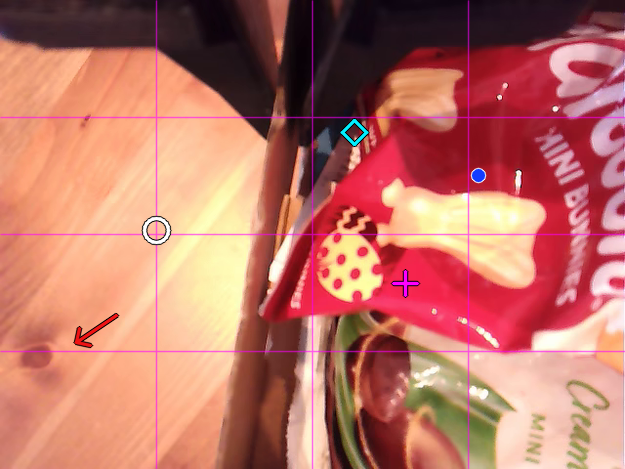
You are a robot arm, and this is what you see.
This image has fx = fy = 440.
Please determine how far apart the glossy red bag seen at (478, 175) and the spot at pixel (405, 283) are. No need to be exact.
~3 cm
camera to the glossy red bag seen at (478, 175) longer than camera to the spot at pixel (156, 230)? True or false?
False
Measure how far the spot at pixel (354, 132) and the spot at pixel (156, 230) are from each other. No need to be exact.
~10 cm
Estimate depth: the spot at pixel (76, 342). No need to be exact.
~18 cm
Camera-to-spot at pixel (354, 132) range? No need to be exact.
~13 cm
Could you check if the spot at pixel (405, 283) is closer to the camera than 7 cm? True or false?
False
